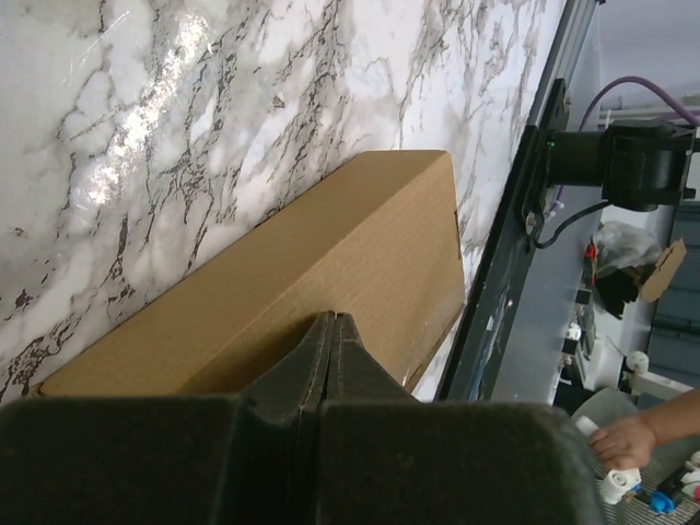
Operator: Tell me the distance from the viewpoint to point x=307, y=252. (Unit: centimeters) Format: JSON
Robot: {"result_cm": 15.2}
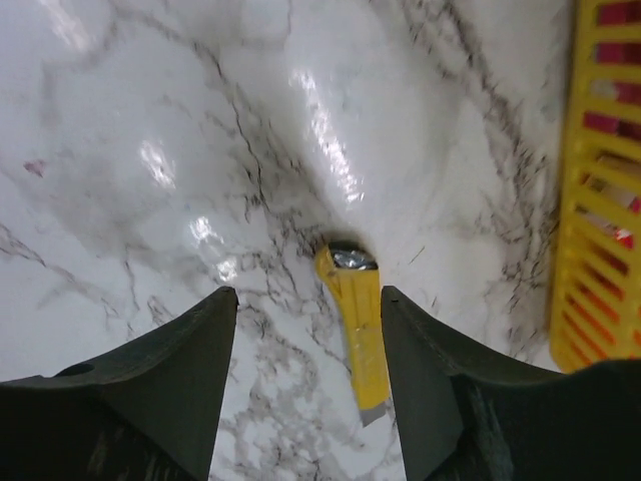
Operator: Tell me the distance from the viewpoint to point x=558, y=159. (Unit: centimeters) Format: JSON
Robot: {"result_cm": 21.5}
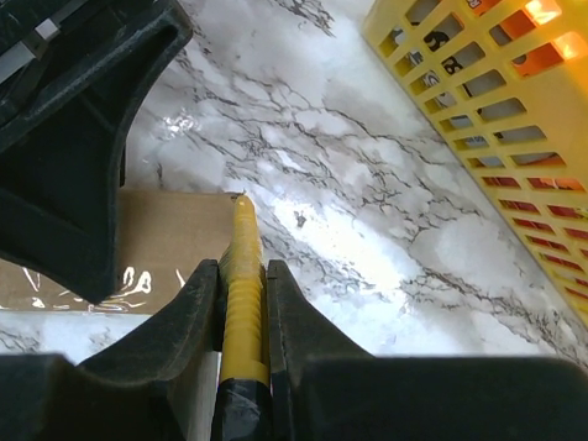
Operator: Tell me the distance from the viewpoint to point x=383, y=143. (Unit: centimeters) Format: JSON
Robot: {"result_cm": 31.2}
